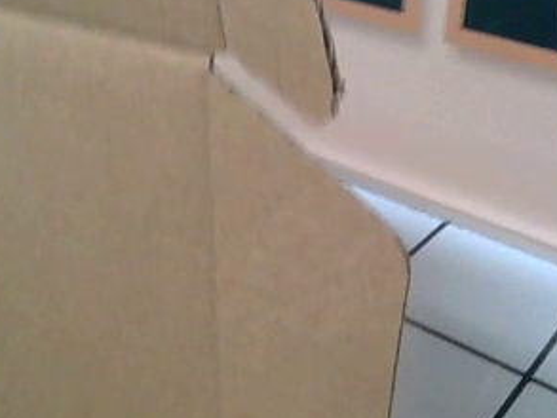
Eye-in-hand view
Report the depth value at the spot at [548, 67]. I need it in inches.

17.1 inches

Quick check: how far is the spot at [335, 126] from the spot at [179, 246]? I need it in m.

0.408 meters

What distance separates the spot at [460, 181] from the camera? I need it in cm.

50.7 centimeters

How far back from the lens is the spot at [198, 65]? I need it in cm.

14.3 centimeters

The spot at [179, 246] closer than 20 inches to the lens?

Yep

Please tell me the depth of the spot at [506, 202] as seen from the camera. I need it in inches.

19.3 inches

